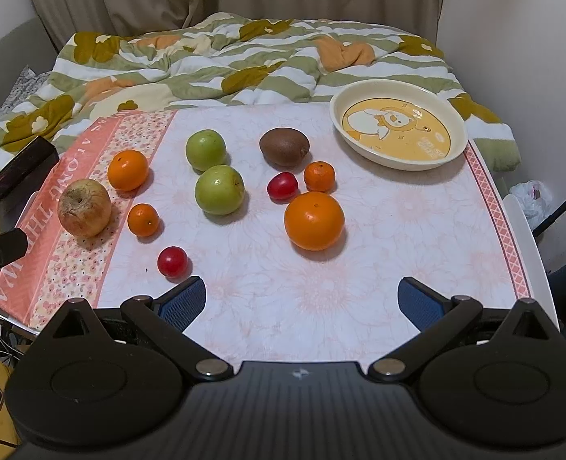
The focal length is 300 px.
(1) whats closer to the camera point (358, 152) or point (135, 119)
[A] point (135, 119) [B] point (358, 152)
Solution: B
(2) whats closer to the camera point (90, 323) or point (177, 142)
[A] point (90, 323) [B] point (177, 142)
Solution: A
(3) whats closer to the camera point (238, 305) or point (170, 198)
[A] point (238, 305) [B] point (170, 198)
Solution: A
